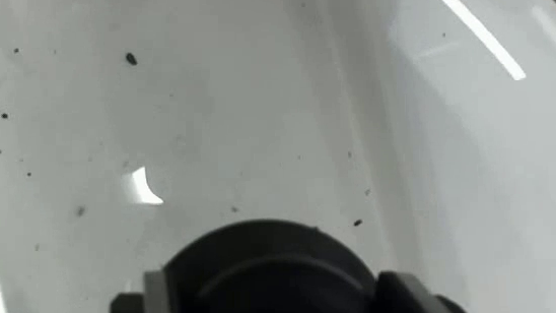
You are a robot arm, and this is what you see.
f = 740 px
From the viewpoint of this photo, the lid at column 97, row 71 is 37.2 cm away.
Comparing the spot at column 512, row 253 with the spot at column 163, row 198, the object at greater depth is the spot at column 512, row 253.
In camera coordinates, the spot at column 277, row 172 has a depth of 40.5 cm.
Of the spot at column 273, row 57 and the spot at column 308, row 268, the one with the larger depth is the spot at column 273, row 57.
